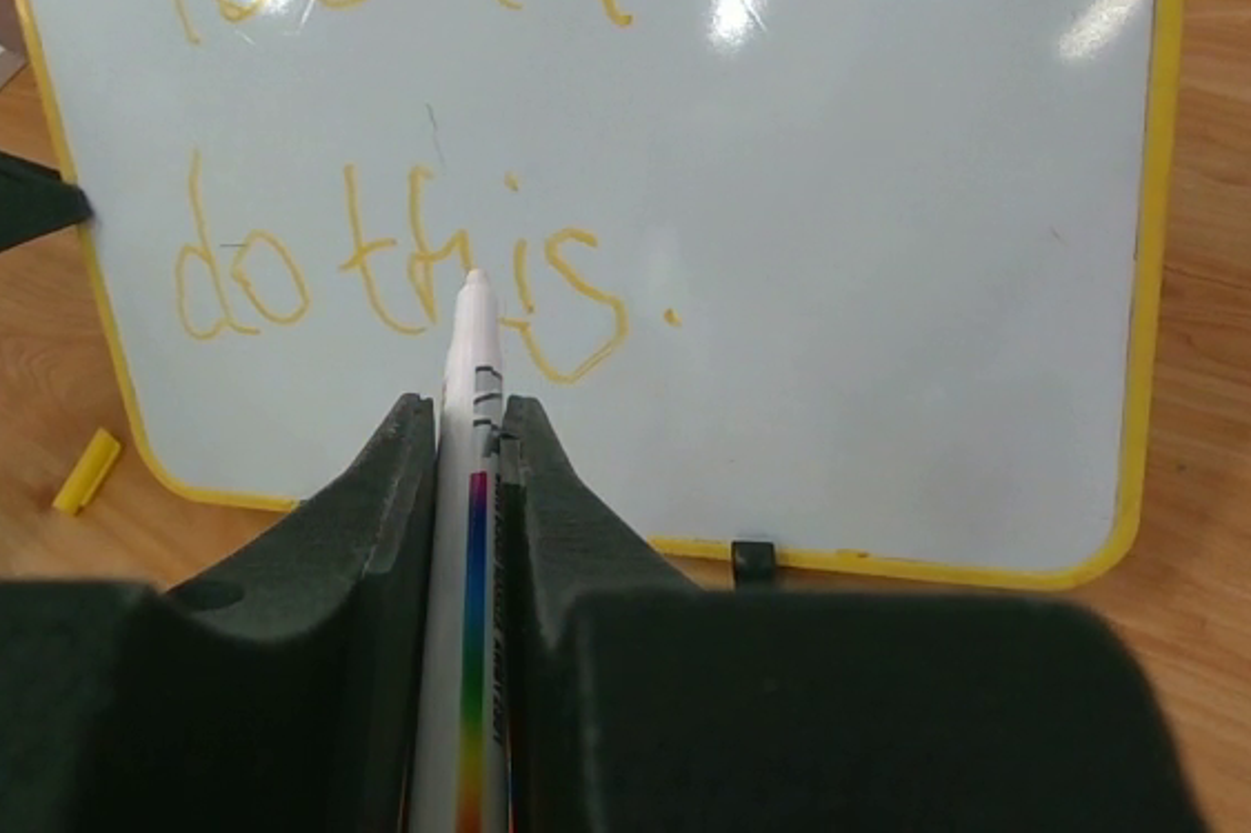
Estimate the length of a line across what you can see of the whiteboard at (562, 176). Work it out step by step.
Physical size ≈ 34.2 cm
Edges: (74, 176), (1163, 176)
Size in the image = 1163 - 74 = 1089 px
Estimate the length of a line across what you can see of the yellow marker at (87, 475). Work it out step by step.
Physical size ≈ 4.0 cm
Edges: (65, 511), (112, 436)
Size in the image = √((112 - 65)² + (511 - 436)²) = 89 px
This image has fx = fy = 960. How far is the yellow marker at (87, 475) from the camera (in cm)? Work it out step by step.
Depth = focal length · physical size / size in the image = 960 · 4.0 / 89 = 43.1 cm
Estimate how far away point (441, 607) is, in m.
0.11
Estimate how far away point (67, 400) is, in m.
0.49
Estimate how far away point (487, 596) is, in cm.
10.6
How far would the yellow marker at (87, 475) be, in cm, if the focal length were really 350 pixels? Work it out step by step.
Depth = focal length · physical size / size in the image = 350 · 4.0 / 89 = 15.7 cm
